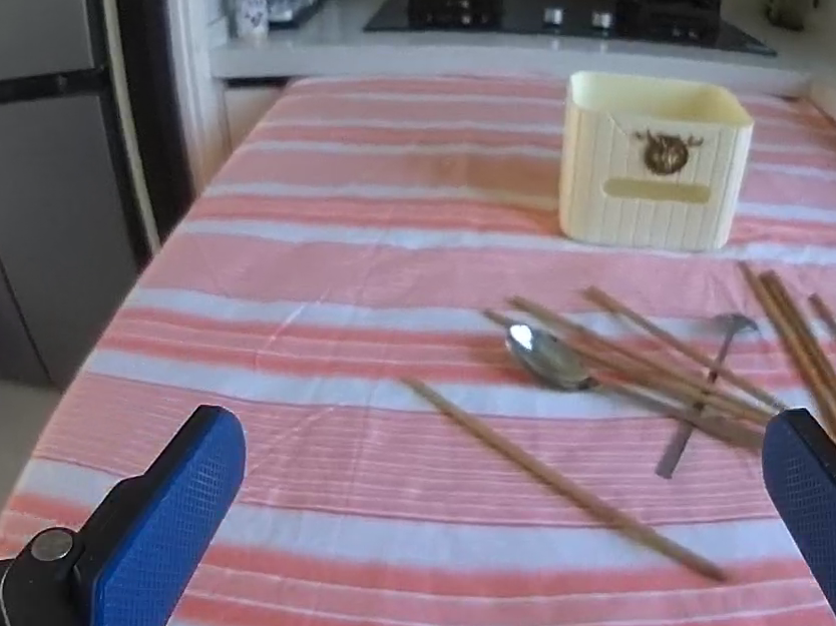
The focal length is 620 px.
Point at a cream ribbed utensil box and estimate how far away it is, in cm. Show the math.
Pixel: (653, 154)
Edge pixels: (563, 154), (742, 172)
Span in pixels = sqrt((742 - 563)^2 + (172 - 154)^2) = 180 px
True span: about 15.9 cm
Distance from the camera = focal length * true span / span in pixels = 620 * 15.9 / 180 = 54.8 cm
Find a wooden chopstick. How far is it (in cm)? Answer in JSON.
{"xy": [474, 425], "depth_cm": 36.9}
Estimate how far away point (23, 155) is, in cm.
92.1
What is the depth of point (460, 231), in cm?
56.1
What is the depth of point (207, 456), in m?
0.095
